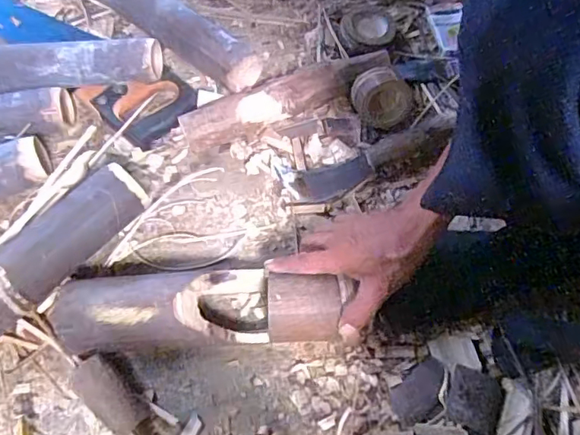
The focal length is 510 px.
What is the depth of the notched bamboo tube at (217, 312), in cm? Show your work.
Edge pixels: (47, 315), (350, 296)
Physical span ≈ 32.5 cm
Span in pixels = sqrt((350 - 47)^2 + (315 - 296)^2) = 304 px
Distance = focal length * physical span / span in pixels = 510 * 32.5 / 304 = 54.5 cm
